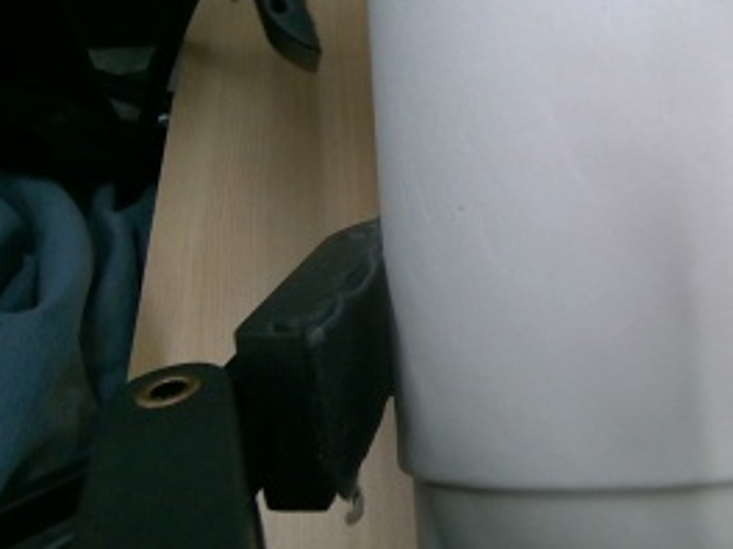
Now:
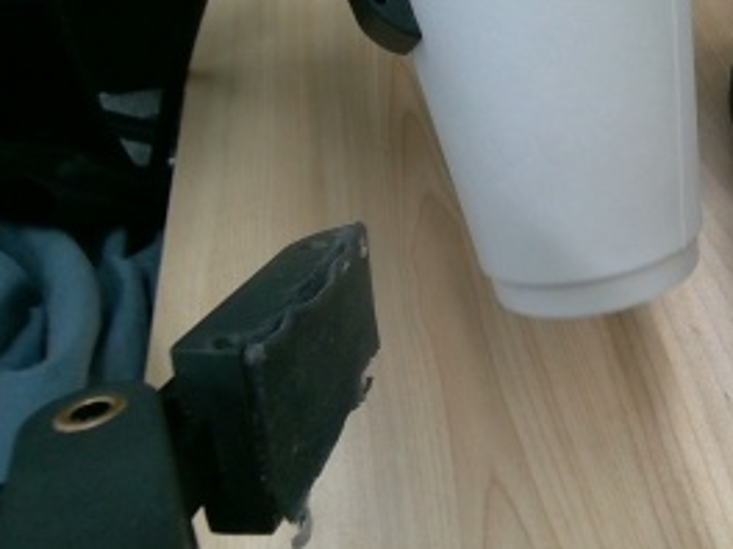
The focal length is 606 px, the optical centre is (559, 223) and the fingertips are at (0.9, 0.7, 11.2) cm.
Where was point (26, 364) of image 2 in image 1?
[20, 308]
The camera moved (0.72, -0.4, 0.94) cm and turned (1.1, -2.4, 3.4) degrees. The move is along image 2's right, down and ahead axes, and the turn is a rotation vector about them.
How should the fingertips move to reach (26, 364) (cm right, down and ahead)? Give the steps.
Same point in image 1: (20, 308)
Lens distortion: small
Without the rotation = (20, 308) rotated by (-1.1, 2.4, -3.4) degrees = (68, 347)
Shift in x = 68 - 26 = 42 px
Pixels from centre = 68 - 559 = -491 px
Depth = (focal length * move right - pixels from centre * move ahead) / shift = (606 * 0.72 - (-491) * 0.94) / 42 = (436.32 - (-461.54)) / 42 = 897.86 / 42 = 21.4 cm
Right of the camera: about -19.0 cm
Down from the camera: about 5.0 cm
From the fingertips = (right, down, depth) - fingertips = (-19.0, 5.0, 21.4) - (0.9, 0.7, 11.2) = (-19.9, 4.3, 10.2) cm
If I closed now, would that point be between the fingertips? no
